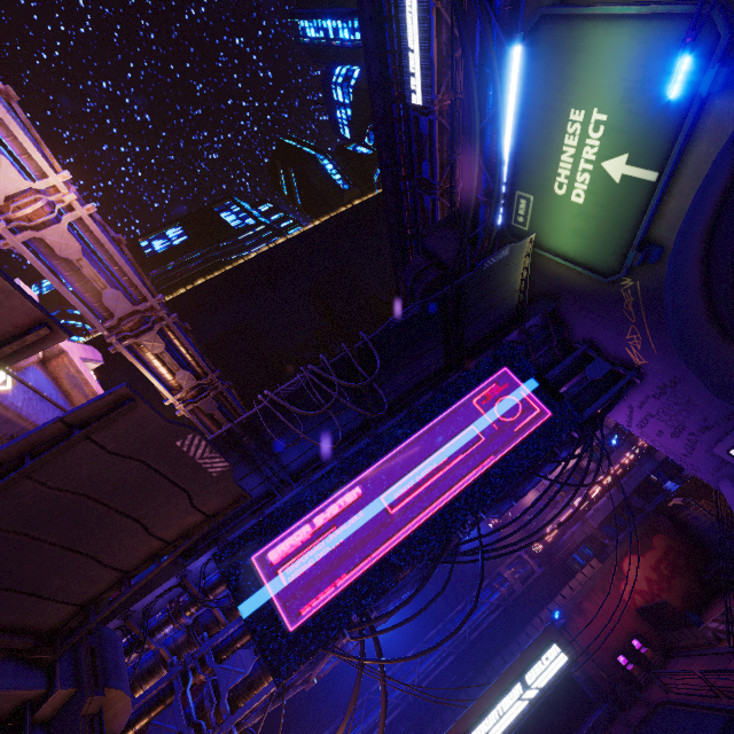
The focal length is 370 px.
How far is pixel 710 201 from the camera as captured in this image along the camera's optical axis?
11.9 meters

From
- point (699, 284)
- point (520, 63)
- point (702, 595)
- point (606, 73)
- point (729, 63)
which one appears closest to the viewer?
point (729, 63)

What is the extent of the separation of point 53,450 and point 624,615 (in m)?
37.6

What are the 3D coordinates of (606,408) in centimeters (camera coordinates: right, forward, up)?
(1096, 1683, -192)

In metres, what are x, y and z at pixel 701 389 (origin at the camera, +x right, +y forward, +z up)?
(12.76, 14.01, -0.85)

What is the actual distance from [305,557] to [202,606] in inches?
147

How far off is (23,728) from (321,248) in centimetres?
7789

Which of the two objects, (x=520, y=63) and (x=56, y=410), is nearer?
(x=56, y=410)

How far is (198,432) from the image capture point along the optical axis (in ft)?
19.7

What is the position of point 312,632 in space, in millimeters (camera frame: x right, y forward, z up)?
(-1708, 11508, -8325)

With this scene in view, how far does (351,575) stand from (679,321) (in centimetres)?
1516

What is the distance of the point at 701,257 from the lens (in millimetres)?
13609

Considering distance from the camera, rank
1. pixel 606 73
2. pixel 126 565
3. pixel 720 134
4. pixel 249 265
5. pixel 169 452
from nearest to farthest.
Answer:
pixel 169 452, pixel 126 565, pixel 720 134, pixel 606 73, pixel 249 265

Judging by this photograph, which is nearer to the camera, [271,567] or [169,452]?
[169,452]

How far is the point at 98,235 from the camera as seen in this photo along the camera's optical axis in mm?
12852

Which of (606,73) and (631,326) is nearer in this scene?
(606,73)

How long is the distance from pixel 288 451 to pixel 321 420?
5.19ft

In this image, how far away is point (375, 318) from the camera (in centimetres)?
7962

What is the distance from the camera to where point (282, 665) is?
11.1 m

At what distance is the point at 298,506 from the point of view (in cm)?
1308

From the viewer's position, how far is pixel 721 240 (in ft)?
43.0

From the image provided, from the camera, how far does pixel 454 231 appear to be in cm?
2538

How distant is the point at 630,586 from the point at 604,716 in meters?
8.84
